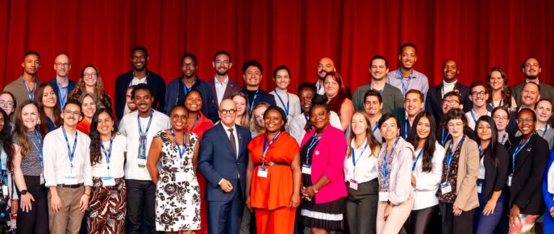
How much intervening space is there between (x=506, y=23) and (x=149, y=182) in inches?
186

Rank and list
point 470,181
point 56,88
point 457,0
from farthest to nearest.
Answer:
point 457,0
point 56,88
point 470,181

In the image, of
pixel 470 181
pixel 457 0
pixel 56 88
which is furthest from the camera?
pixel 457 0

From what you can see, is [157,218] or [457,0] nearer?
[157,218]

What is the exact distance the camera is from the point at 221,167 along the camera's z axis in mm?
5959

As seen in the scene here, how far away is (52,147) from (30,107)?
365mm

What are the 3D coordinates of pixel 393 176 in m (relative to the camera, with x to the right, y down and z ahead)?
(0.90, 0.46, 5.70)

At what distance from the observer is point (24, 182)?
5.68m

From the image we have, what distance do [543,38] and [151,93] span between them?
4763mm

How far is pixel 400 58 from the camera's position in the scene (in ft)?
23.7

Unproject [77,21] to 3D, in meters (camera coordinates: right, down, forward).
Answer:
(-2.33, -1.11, 8.74)

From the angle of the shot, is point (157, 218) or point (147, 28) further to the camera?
point (147, 28)

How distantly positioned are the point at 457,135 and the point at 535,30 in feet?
11.4

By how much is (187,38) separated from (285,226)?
3575 millimetres

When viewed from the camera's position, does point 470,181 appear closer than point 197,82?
Yes

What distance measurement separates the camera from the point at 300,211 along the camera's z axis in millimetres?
6274

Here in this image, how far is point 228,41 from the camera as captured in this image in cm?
881

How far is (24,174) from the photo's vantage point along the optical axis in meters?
5.72

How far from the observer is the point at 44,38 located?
8.65 m

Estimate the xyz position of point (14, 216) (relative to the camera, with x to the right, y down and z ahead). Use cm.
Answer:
(-204, 78, 581)

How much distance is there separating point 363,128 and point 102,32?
4.09 metres

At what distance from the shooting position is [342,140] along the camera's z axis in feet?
19.3

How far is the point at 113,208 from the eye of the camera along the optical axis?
6001mm
